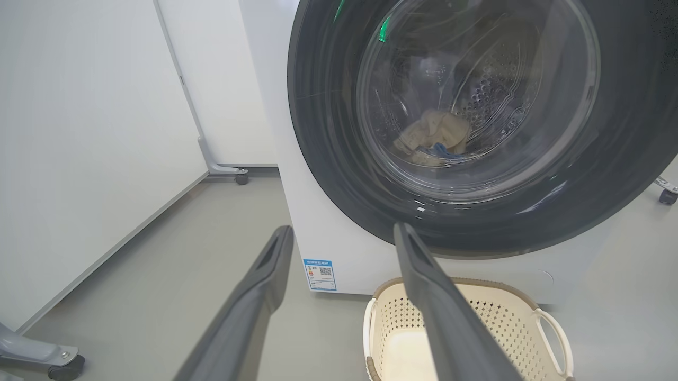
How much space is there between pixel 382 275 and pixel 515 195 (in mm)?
297

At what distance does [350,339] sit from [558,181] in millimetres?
459

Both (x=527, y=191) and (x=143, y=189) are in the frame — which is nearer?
(x=527, y=191)

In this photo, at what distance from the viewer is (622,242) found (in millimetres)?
397

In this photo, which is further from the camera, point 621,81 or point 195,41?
point 195,41

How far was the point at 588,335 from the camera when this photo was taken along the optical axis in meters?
0.550

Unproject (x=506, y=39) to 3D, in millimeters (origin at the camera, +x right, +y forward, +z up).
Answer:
(230, 344, 226)

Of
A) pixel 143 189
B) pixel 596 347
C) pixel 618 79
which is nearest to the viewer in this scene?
pixel 618 79

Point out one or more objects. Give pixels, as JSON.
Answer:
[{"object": "door", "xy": [353, 187]}]

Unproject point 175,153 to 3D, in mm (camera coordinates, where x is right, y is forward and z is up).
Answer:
(-611, 940, 182)

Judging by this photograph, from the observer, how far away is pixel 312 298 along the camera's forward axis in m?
0.583

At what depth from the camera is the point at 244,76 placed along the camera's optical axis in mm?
895

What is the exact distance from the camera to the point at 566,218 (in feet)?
1.232

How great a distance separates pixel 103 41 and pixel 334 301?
3.007ft

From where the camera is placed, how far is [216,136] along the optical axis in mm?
1052

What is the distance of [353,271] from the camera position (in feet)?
1.865

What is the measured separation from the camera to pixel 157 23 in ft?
2.643

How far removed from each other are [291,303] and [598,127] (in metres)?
0.618
